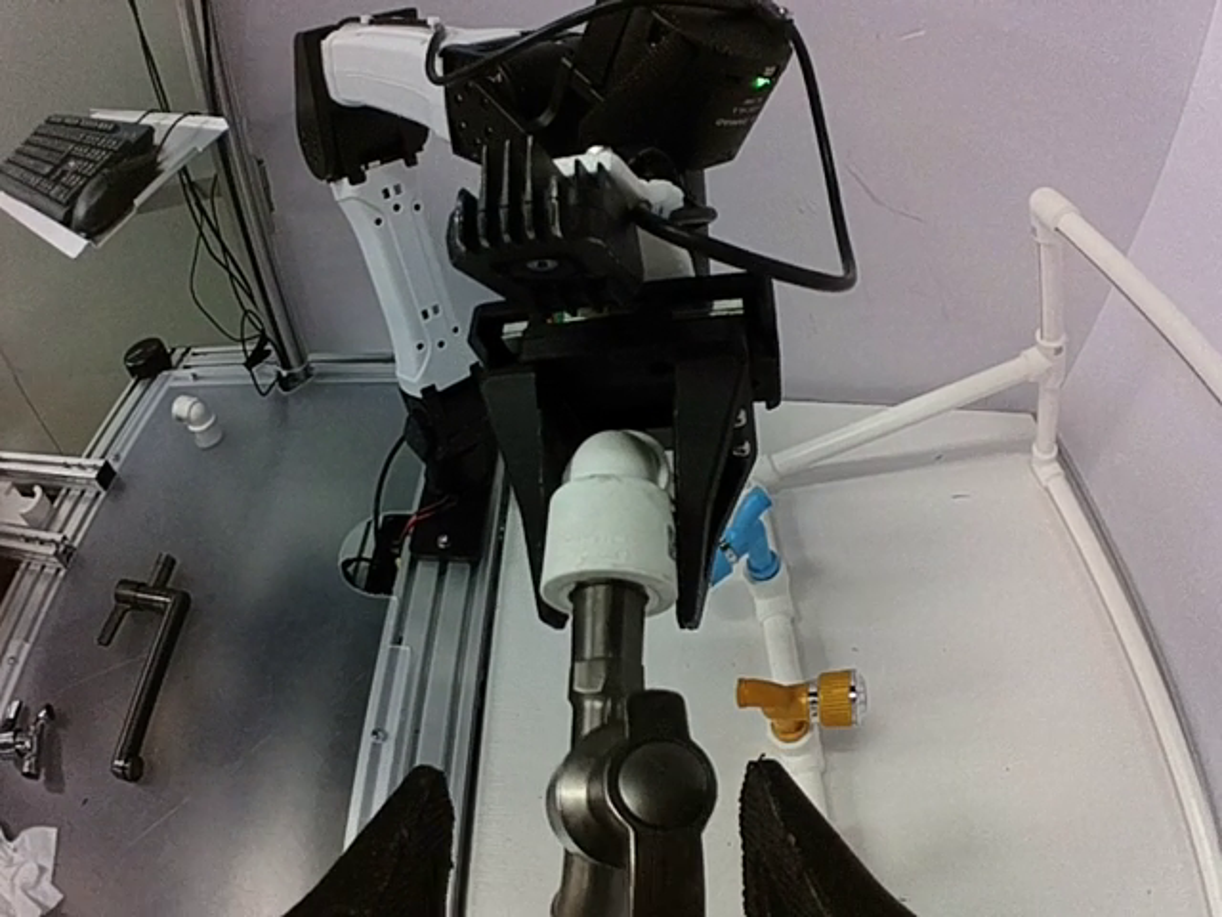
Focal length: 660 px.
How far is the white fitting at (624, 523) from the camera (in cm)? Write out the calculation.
Real size ≈ 3.4 cm
Edge pixels: (548, 523), (673, 523)
Size in pixels = 673 - 548 = 125 px
Depth = focal length × real size / size in pixels = 660 × 3.4 / 125 = 18.0 cm
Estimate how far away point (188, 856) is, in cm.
39.6
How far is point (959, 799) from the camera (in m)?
0.453
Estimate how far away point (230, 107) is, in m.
0.538
